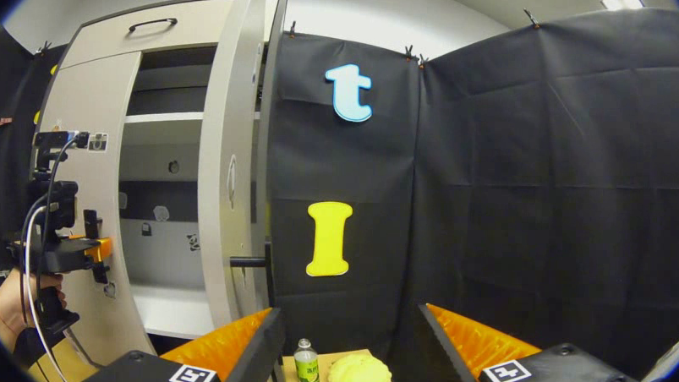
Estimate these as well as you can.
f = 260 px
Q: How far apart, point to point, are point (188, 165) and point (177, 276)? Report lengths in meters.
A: about 0.329 m
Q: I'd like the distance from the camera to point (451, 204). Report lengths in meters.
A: about 0.758 m
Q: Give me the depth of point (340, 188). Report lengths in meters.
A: about 0.793 m
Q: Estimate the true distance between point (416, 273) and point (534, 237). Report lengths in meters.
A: about 0.454 m
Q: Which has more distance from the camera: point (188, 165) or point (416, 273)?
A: point (416, 273)
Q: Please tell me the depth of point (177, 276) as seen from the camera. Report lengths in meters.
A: about 0.528 m
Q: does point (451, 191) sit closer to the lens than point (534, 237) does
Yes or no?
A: no
